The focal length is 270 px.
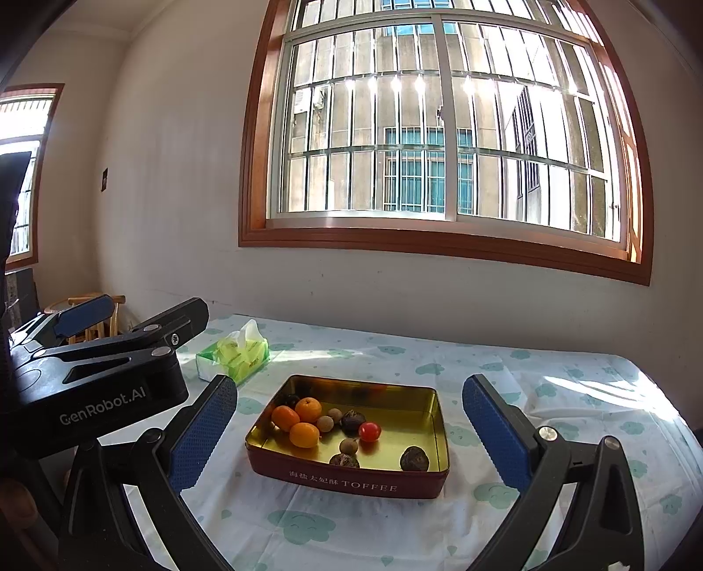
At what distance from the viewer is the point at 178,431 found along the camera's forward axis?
0.221 ft

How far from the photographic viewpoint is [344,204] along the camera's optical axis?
40.97 inches

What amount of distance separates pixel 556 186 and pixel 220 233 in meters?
1.355

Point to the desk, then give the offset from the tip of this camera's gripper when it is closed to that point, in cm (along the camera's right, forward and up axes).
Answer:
(548, 395), offset (39.2, 27.4, -15.6)

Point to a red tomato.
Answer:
(370, 431)

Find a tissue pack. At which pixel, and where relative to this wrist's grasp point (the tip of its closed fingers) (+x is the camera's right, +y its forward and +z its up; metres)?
[233,355], offset (-0.219, 0.336, -0.069)

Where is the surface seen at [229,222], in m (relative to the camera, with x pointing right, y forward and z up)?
(-0.489, 0.989, 0.312)

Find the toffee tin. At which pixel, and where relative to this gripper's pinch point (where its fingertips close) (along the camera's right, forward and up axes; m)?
(352, 481), offset (0.001, 0.114, -0.160)

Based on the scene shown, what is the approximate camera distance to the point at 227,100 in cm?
88.1

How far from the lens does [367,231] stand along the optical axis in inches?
31.42

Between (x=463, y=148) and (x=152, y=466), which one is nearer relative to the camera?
(x=152, y=466)

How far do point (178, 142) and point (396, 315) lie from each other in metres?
1.377

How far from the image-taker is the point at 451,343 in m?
0.671

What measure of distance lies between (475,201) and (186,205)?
126.3cm

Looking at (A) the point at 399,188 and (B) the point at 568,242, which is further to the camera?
(A) the point at 399,188

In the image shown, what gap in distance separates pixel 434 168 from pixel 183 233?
1.159 m

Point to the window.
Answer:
(443, 131)

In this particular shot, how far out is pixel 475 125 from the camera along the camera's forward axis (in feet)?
2.591

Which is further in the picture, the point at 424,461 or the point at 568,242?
the point at 568,242

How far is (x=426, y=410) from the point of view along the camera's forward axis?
399mm

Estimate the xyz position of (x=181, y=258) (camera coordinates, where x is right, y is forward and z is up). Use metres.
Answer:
(-0.841, 1.147, 0.203)

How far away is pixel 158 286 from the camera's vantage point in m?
1.276
